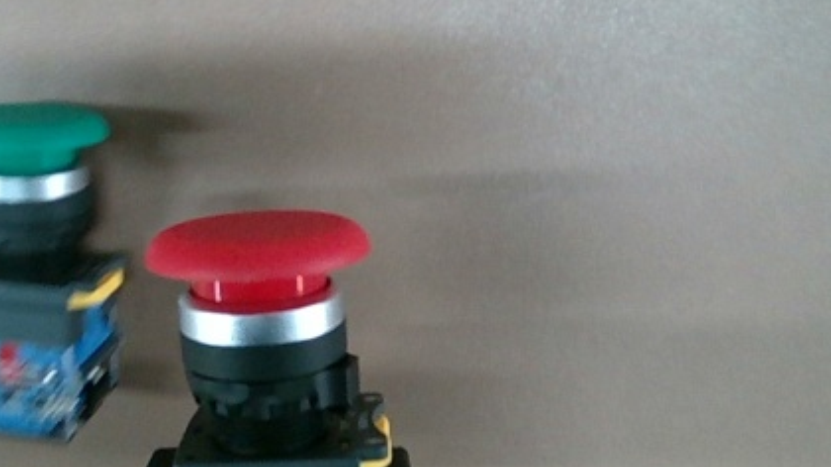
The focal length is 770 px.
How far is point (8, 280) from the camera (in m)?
0.186
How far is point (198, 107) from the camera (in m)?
0.197
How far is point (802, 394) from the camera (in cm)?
19.3
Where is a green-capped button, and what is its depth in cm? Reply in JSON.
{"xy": [14, 137], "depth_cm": 17.7}
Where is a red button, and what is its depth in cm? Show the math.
Pixel: (248, 264)
Edge pixels: (149, 268), (366, 254)
Span in the image = √((366 - 149)² + (268 - 254)²) = 217 px
True span ≈ 4.0 cm
Distance from the camera = focal length × true span / span in the image = 770 × 4.0 / 217 = 14.2 cm
